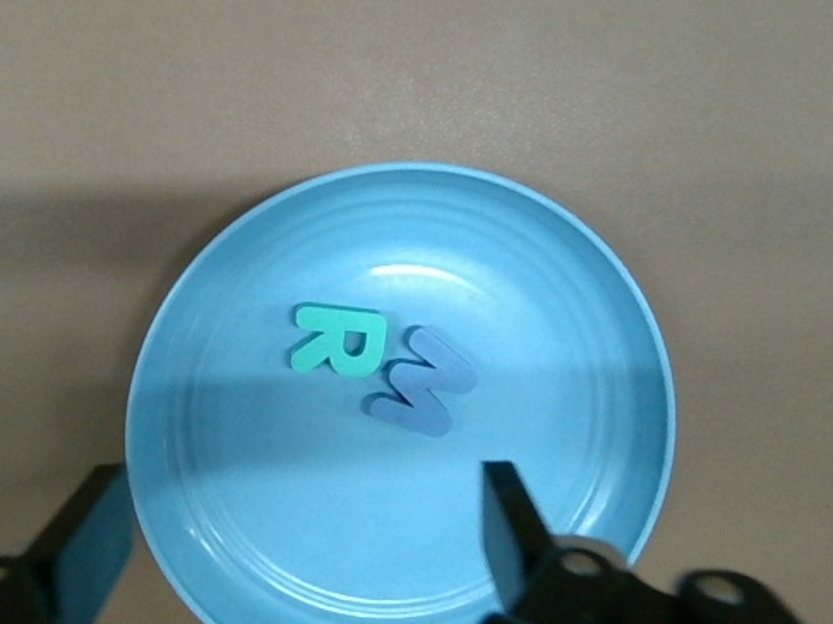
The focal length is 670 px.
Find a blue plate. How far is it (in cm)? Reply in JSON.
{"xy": [211, 510], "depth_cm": 24.9}
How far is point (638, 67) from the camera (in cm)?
25.6
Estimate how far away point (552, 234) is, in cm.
24.2
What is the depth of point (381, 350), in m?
0.25
